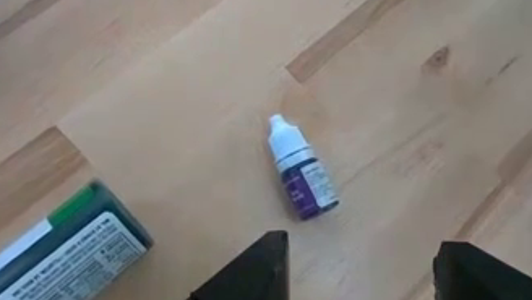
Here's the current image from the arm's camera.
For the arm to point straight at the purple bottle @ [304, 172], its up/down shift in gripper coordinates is 2.3 cm down.
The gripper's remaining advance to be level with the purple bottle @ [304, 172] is 11.5 cm.
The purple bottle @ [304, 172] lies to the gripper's left.
